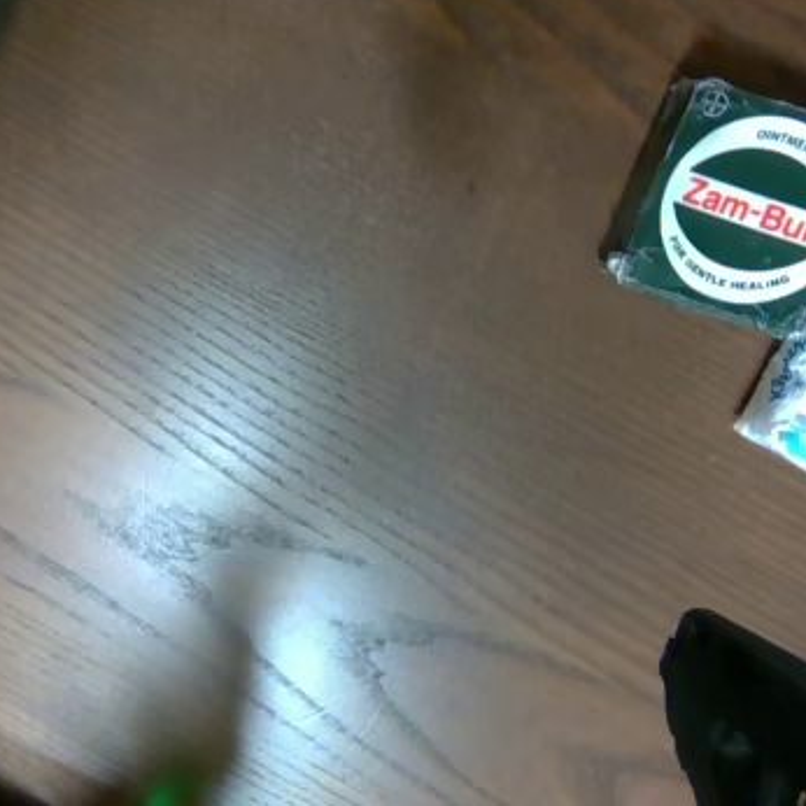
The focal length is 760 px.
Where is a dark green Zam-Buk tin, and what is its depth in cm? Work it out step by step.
Position in the image: (765, 178)
Opposite edges: (716, 312), (787, 103)
Apparent size = √((787 - 716)² + (312 - 103)²) = 221 px
Physical size ≈ 6.4 cm
Distance = focal length × physical size / apparent size = 760 × 6.4 / 221 = 22.0 cm
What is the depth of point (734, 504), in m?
0.277
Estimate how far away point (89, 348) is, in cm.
29.5
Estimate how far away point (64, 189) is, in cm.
28.1
